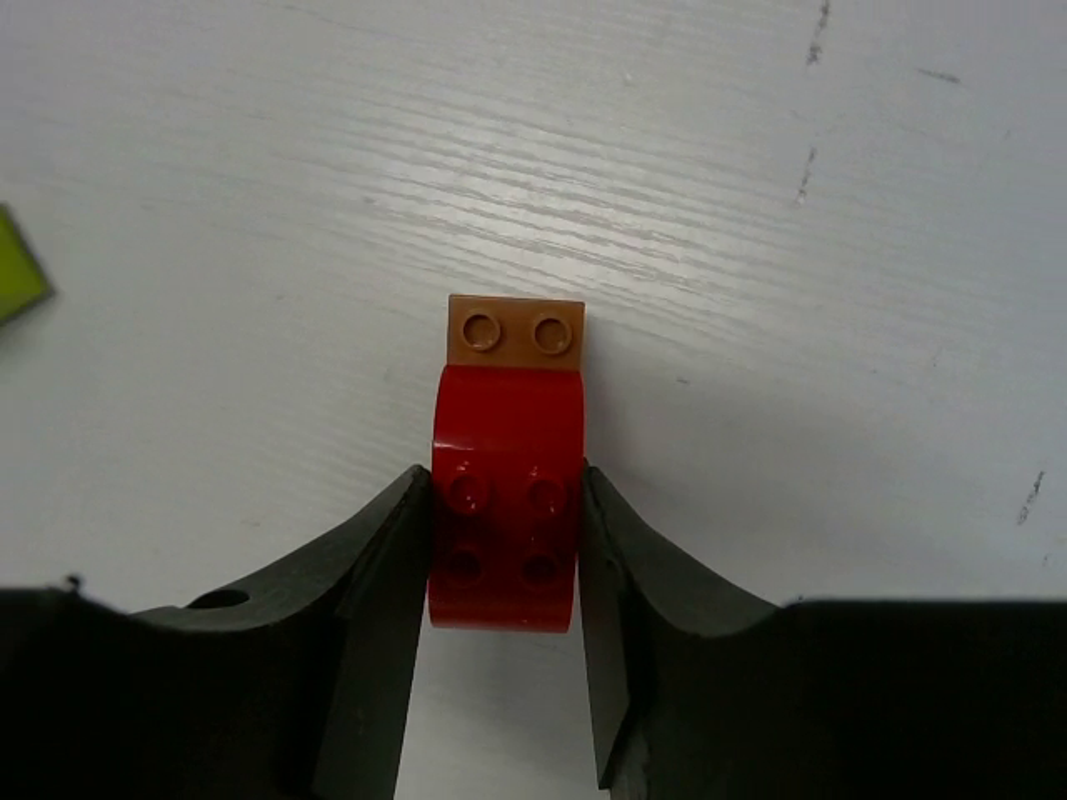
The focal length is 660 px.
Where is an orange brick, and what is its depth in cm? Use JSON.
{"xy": [494, 332], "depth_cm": 15.1}
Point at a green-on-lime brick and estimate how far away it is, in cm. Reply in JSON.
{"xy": [24, 284], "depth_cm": 18.4}
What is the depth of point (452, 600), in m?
0.142
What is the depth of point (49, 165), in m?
0.188
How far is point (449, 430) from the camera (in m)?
0.137
